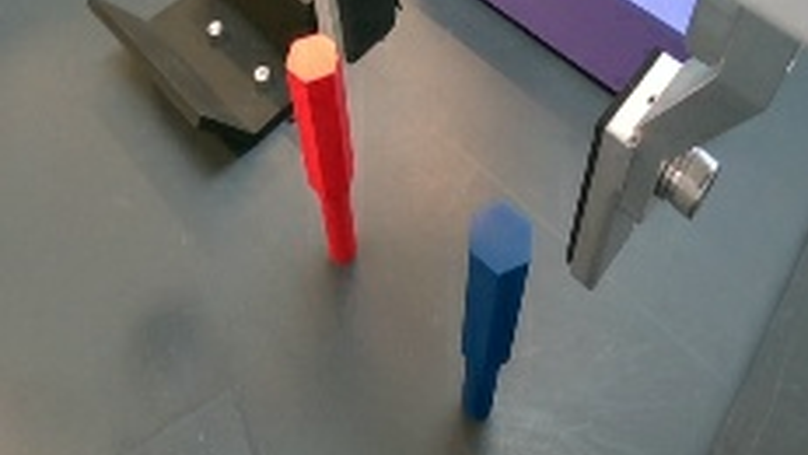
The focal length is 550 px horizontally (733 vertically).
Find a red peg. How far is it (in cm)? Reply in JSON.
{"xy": [316, 78], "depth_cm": 21.4}
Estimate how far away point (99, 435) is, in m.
0.251
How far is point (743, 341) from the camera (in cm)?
27.9
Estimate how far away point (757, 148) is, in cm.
33.8
